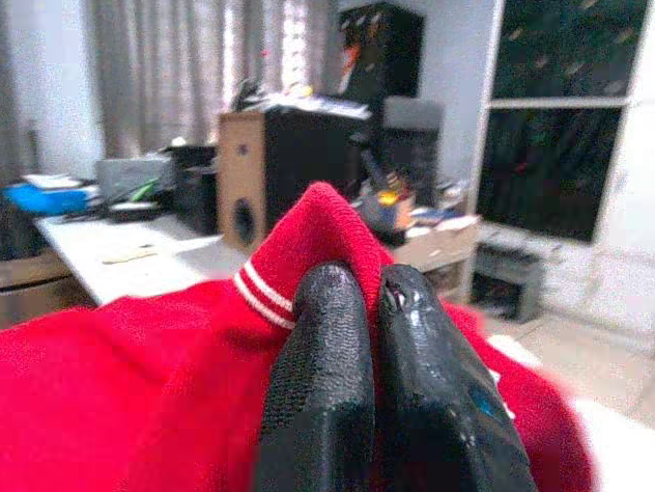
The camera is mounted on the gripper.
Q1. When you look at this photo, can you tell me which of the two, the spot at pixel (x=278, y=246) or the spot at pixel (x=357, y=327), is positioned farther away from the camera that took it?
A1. The spot at pixel (x=278, y=246).

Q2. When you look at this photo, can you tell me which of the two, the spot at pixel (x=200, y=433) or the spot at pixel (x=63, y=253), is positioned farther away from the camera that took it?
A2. The spot at pixel (x=63, y=253).

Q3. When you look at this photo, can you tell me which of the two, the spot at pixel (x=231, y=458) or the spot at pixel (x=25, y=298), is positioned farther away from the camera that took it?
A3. The spot at pixel (x=25, y=298).

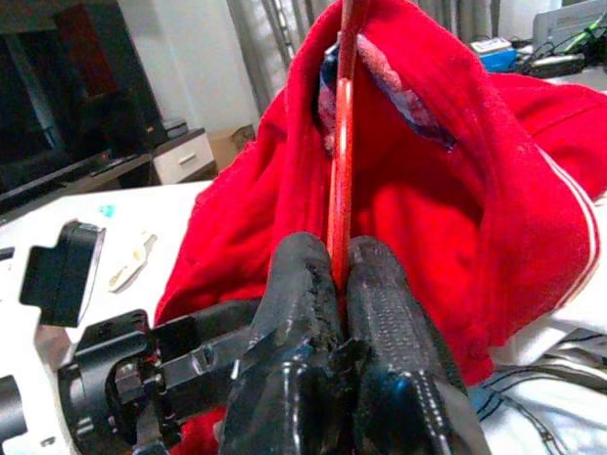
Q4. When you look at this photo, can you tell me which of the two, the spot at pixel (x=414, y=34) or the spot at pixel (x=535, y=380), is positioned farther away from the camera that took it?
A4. The spot at pixel (x=535, y=380).

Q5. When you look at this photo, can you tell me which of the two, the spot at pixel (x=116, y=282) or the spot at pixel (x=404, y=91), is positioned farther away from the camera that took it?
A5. The spot at pixel (x=116, y=282).

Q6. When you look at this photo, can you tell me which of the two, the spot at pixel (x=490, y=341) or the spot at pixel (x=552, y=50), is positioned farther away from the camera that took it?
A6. The spot at pixel (x=552, y=50).

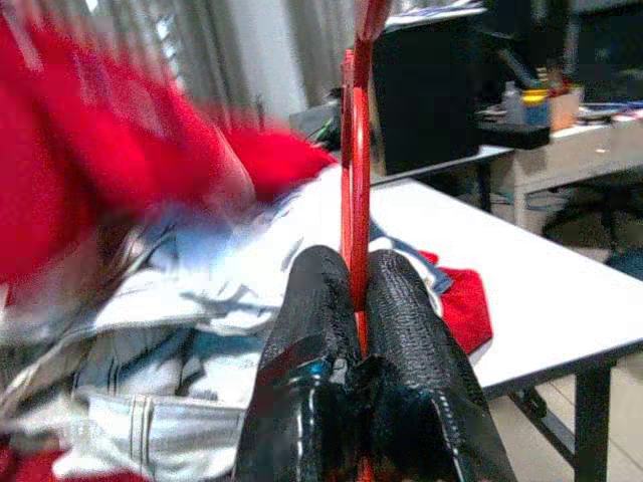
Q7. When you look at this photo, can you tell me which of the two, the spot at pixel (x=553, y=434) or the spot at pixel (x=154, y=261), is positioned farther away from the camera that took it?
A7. The spot at pixel (x=553, y=434).

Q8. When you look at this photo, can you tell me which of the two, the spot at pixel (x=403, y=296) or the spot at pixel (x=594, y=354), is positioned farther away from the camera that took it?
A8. The spot at pixel (x=594, y=354).

